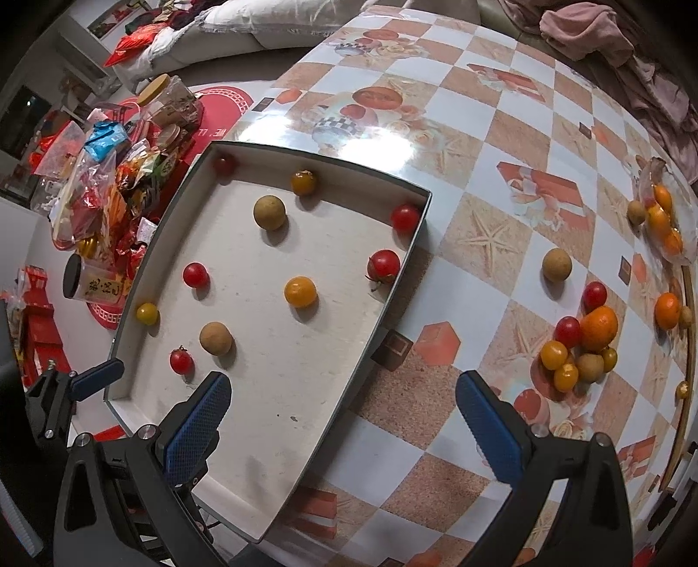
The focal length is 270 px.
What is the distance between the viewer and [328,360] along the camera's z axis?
18.4 cm

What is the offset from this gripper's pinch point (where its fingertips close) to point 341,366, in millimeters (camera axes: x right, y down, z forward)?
(-2, 11, 53)

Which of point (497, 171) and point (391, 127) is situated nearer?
point (497, 171)

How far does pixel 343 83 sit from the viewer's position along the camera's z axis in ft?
0.760

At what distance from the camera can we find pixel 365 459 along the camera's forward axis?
0.172 m

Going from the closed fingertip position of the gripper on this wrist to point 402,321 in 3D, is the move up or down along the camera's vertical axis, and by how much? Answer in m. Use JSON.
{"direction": "up", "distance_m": 0.020}

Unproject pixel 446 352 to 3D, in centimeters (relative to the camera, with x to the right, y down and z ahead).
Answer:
(7.2, 3.8, 17.4)

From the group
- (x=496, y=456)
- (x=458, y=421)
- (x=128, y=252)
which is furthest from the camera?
(x=128, y=252)

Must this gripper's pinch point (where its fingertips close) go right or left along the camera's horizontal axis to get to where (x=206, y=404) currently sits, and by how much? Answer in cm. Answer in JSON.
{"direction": "left", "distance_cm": 5.2}

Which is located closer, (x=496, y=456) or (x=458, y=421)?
(x=496, y=456)

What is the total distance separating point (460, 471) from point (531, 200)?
226 mm

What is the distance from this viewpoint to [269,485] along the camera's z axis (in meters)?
0.173

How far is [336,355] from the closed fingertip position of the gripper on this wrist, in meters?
0.055

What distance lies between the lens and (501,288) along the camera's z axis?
0.173 m

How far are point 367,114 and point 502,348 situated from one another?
24.0 centimetres

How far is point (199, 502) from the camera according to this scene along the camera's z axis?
152mm

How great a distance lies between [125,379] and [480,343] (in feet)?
1.101

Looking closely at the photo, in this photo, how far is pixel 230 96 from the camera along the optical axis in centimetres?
54.2

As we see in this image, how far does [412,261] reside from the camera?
0.620ft

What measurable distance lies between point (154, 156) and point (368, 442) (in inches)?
25.40

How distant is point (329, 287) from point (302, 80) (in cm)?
26.5

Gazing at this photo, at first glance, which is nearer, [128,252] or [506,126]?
[506,126]

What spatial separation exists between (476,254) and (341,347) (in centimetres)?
12.0

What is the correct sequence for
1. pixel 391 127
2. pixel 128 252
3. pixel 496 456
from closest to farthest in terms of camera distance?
pixel 496 456, pixel 391 127, pixel 128 252

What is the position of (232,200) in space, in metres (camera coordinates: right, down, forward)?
(-0.102, -0.091, 0.224)

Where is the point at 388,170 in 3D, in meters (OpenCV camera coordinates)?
(0.039, -0.106, 0.204)

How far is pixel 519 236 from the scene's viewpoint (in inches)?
6.88
